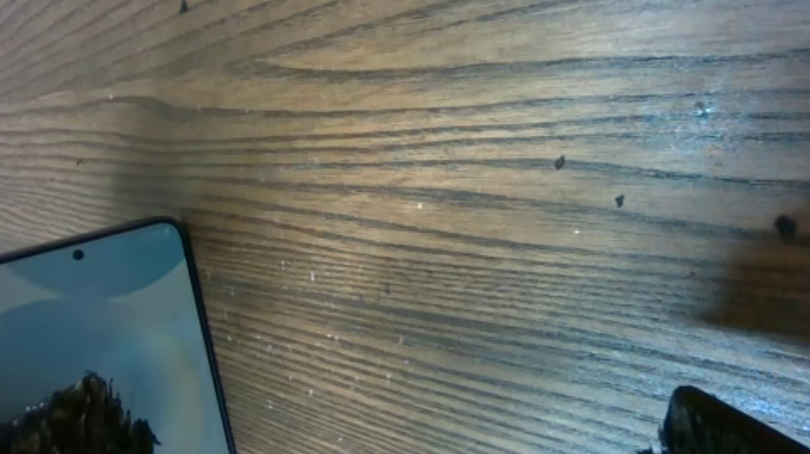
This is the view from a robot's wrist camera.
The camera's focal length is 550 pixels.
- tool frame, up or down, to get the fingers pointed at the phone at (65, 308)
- down
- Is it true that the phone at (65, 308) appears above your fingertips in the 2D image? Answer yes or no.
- yes
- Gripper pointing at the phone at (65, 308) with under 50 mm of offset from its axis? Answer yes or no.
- no
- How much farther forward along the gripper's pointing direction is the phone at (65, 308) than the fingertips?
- approx. 6.6 cm
